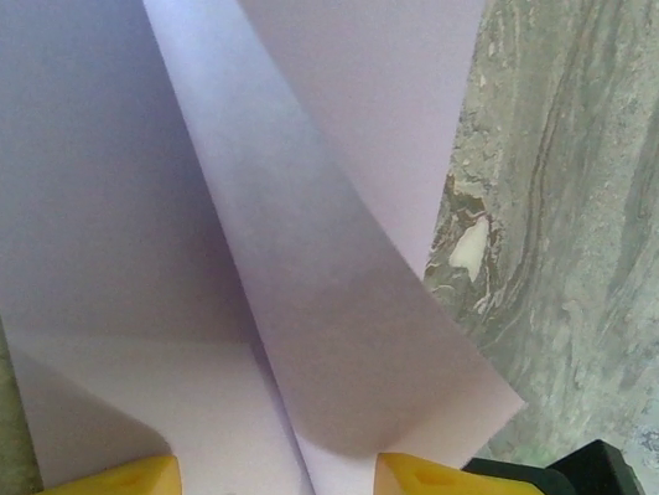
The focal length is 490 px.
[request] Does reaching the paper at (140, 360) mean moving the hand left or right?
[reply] left
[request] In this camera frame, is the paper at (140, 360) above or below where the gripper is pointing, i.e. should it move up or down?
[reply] up
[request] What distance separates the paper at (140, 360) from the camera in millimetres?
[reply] 81 mm
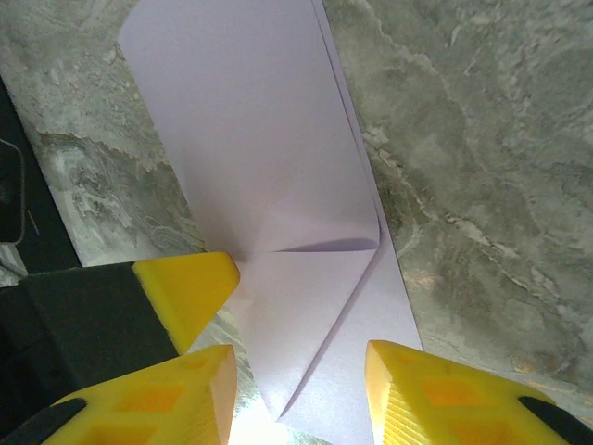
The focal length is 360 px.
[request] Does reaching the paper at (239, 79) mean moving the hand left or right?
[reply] left
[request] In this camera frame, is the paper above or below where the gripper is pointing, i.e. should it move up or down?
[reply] up
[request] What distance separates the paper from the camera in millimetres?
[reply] 119 mm
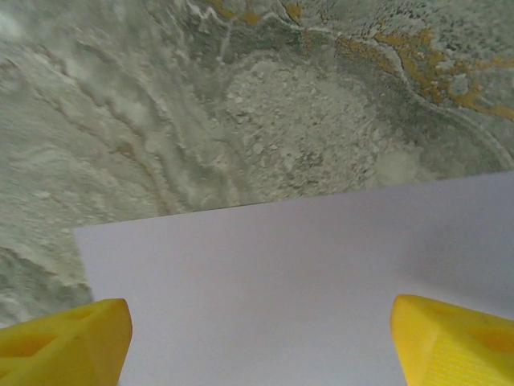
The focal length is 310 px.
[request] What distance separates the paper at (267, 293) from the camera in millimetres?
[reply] 129 mm
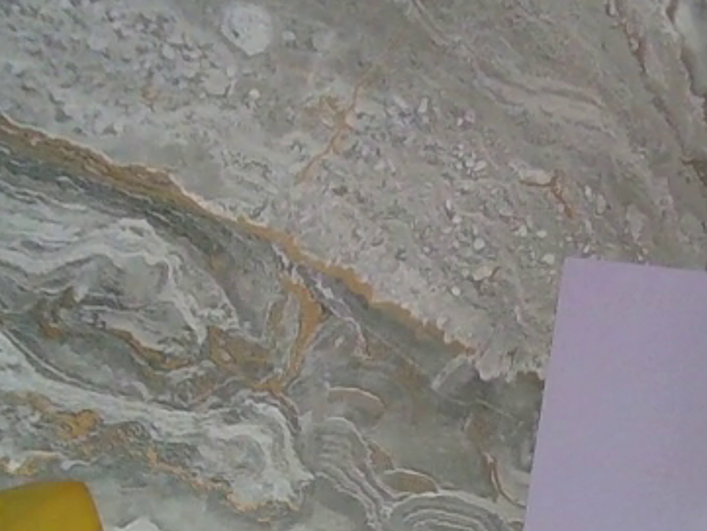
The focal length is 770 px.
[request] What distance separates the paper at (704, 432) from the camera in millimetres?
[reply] 263 mm
